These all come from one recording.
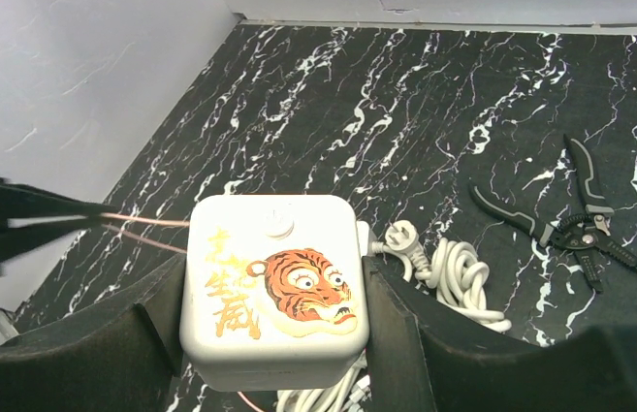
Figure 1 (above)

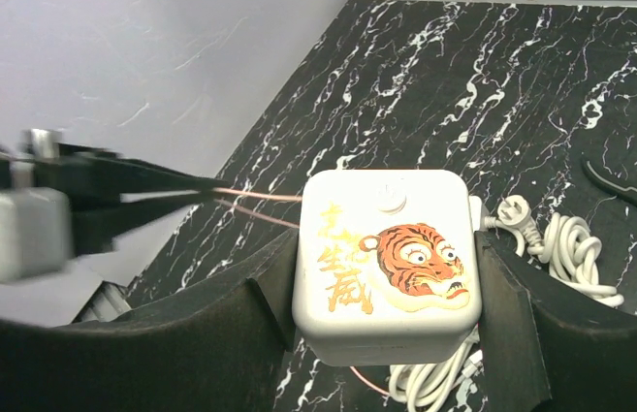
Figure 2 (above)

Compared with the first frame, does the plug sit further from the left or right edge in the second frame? Left.
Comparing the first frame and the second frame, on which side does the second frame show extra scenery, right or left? Left.
